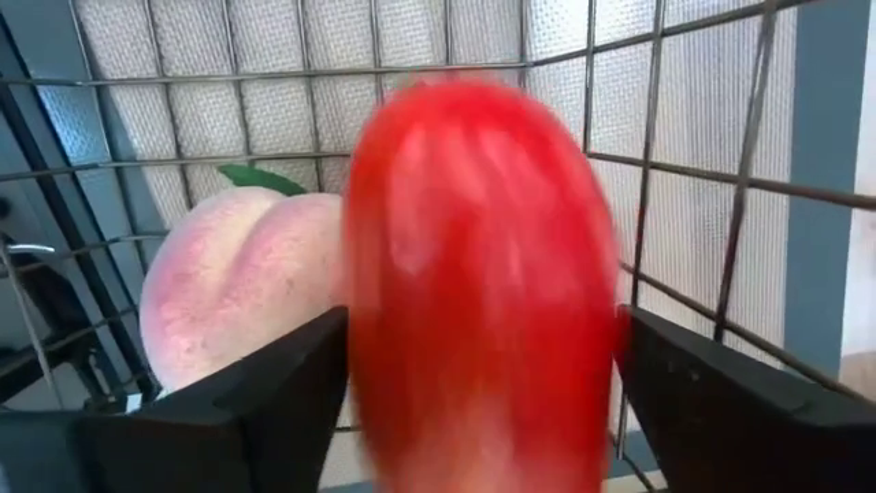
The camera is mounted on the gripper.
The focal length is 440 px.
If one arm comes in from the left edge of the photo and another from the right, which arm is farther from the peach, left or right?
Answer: right
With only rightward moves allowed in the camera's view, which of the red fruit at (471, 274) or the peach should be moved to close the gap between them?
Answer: the peach
